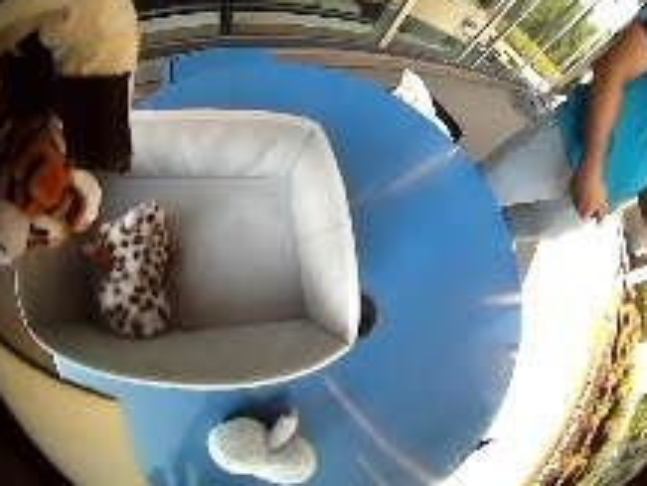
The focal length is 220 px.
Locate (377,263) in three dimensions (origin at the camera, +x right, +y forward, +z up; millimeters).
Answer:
(91, 391, -38)

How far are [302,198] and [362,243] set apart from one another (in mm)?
144

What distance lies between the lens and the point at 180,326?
0.897 ft

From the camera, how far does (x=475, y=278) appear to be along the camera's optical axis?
1.506 feet

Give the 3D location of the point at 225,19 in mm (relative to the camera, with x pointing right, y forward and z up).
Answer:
(-602, 775, 1162)

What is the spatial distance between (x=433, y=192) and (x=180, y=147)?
483 millimetres

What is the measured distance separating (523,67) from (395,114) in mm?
5075

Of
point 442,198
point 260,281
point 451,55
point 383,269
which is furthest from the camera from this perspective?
point 451,55

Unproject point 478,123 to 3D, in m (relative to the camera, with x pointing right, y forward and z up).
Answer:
(1.618, 1.754, 1.138)

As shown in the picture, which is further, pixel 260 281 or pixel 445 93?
pixel 445 93

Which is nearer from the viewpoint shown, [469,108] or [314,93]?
[314,93]

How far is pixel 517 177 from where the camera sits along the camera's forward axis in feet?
1.536

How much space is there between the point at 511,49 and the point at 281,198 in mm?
5317

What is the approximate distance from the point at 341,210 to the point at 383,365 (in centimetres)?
29.7

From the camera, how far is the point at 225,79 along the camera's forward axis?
0.348 metres

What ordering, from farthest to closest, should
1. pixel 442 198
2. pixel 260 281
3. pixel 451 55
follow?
pixel 451 55 → pixel 442 198 → pixel 260 281

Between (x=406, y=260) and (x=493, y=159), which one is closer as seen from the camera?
(x=406, y=260)

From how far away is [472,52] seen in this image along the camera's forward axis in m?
1.811

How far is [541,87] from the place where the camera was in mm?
2339

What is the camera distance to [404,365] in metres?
0.375

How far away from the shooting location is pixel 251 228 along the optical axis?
32.6 centimetres

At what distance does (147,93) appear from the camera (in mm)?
929

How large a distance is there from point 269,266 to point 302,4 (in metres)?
1.856
